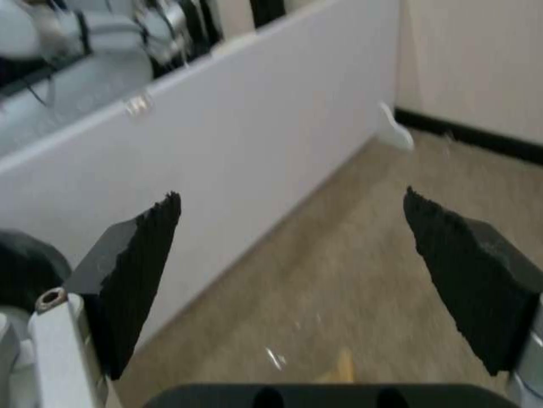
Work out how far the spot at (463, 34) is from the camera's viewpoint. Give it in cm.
79.2cm
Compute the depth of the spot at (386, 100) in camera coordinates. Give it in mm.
992mm
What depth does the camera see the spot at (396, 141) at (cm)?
97.0cm
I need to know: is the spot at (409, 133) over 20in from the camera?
yes
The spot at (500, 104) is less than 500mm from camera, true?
no
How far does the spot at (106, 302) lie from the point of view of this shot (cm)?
7.3cm
